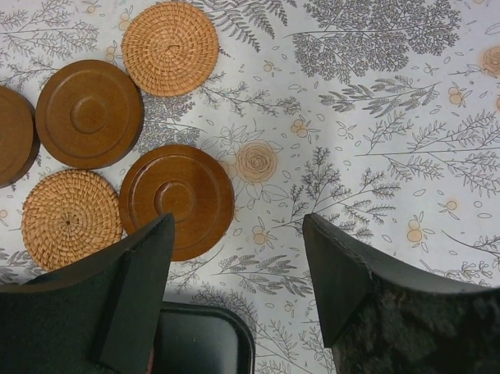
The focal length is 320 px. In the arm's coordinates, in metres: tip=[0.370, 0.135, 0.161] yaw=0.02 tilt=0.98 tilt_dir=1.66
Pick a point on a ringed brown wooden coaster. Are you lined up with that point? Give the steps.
Ringed brown wooden coaster: pixel (6, 142)
Going straight down, the gripper lands at: (258, 217)
Error right in the picture ≈ -0.257 m
Error up in the picture ≈ 0.078 m
Picture right, in the arm's axes = (cos(yaw), sin(yaw)) = (cos(0.02), sin(0.02)) = (1.000, 0.020)
Picture up, in the arm's axes = (-sin(yaw), cos(yaw)) = (-0.020, 1.000)
Move = error right × picture right + error up × picture up = -0.257 × (1.000, 0.020) + 0.078 × (-0.020, 1.000) = (-0.259, 0.073) m
Goal = tip + move = (0.370, 0.135) + (-0.259, 0.073) = (0.111, 0.208) m
Length of the move = √((-0.259)² + 0.073²) = 0.269 m
Lined up (within 0.02 m)? 0.269 ≥ 0.02, so no
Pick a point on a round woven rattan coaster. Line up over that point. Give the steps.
Round woven rattan coaster: pixel (70, 217)
Going straight down, the gripper lands at: (258, 217)
Error right in the picture ≈ -0.186 m
Error up in the picture ≈ 0.001 m
Picture right, in the arm's axes = (cos(yaw), sin(yaw)) = (cos(0.02), sin(0.02)) = (1.000, 0.020)
Picture up, in the arm's axes = (-sin(yaw), cos(yaw)) = (-0.020, 1.000)
Move = error right × picture right + error up × picture up = -0.186 × (1.000, 0.020) + 0.001 × (-0.020, 1.000) = (-0.186, -0.003) m
Goal = tip + move = (0.370, 0.135) + (-0.186, -0.003) = (0.184, 0.132) m
Length of the move = √((-0.186)² + (-0.003)²) = 0.186 m
Lined up before the move (within 0.02 m)? 0.186 ≥ 0.02, so no
